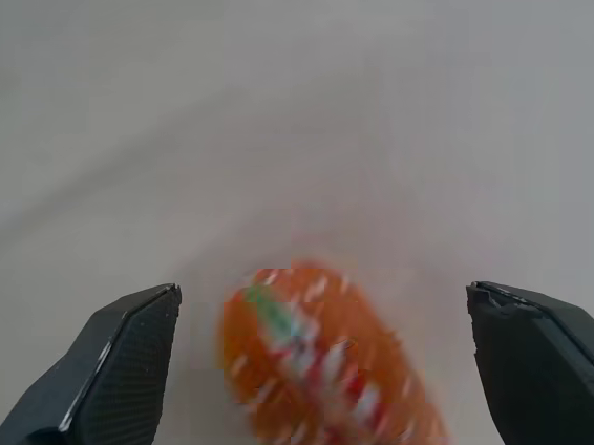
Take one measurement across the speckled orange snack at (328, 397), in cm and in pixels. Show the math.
Actual size: about 4.5 cm
Edges: (255, 437), (407, 355)
Size in pixels = sqrt((407 - 255)^2 + (437 - 355)^2) = 173 px
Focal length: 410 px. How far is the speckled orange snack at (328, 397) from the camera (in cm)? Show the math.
Distance = focal length * actual size / size in pixels = 410 * 4.5 / 173 = 10.7 cm
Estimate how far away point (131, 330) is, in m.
0.072
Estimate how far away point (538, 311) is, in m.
0.072
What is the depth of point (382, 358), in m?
0.103
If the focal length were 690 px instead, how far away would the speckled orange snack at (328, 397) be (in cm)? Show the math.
Distance = focal length * actual size / size in pixels = 690 * 4.5 / 173 = 17.9 cm
